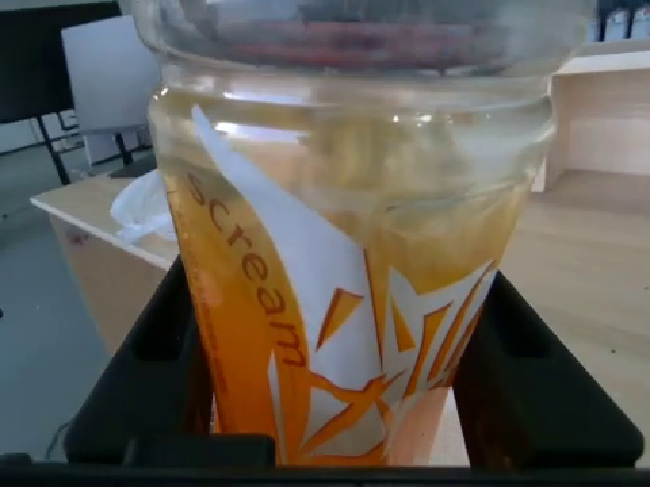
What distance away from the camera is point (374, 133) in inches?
2.42

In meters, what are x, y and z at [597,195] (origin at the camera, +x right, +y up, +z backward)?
(0.347, 0.062, -0.586)

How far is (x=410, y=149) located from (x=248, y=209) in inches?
0.97

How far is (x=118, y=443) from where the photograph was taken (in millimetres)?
63

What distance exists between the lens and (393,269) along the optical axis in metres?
0.068

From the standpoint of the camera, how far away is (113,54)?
46.32 inches

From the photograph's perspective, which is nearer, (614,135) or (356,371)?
(356,371)

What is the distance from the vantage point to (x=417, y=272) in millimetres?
70

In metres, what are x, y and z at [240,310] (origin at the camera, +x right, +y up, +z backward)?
(-0.014, -0.011, -0.073)

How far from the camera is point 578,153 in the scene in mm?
663

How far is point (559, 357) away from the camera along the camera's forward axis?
0.082 metres

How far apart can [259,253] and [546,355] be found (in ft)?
0.186

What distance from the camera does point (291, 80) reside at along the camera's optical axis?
60mm

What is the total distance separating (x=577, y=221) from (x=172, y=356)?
56.0cm

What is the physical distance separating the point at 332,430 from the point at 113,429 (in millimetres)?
38

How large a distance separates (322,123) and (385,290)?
27 mm

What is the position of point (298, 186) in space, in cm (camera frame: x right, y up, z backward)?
(-0.4, 0.8, -6.1)

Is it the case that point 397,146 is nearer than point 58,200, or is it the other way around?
point 397,146

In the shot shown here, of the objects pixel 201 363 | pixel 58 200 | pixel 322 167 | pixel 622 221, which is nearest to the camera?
pixel 322 167

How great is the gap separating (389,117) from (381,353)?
0.038 metres

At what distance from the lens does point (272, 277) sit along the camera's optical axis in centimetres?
6.8

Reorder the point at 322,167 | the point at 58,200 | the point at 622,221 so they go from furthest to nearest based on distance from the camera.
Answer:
the point at 58,200
the point at 622,221
the point at 322,167

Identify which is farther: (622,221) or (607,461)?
(622,221)
